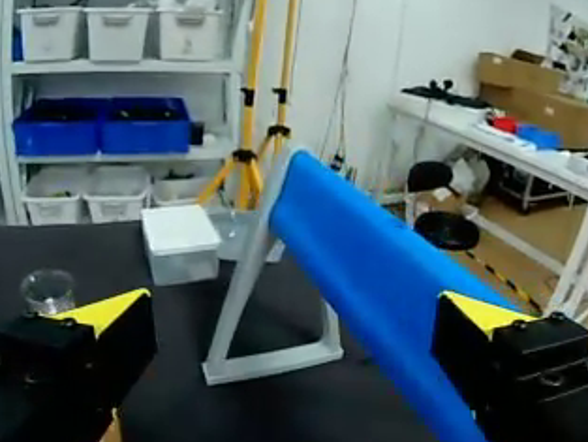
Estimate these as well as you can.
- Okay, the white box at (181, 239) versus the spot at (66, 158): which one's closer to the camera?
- the white box at (181, 239)
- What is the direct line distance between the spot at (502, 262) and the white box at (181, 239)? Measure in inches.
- 87.1 in
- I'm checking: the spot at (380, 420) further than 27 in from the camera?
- no
